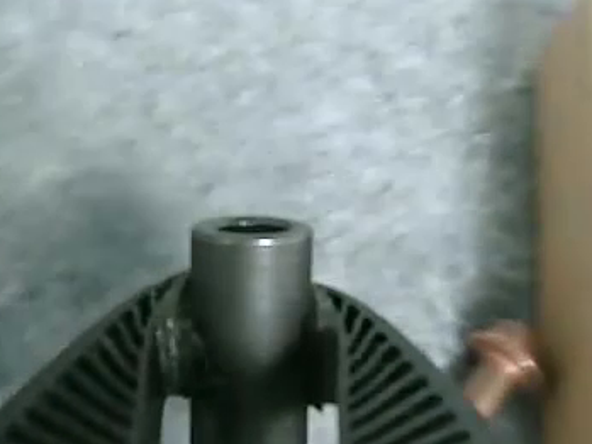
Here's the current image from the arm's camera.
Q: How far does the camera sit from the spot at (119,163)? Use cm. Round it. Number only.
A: 19
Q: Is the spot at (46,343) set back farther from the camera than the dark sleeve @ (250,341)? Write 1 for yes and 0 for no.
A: 1
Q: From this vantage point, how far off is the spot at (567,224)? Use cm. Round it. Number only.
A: 18
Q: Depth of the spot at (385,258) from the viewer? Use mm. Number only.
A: 190
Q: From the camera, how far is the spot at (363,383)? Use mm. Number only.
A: 104
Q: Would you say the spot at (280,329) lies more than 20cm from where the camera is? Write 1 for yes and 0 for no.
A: 0
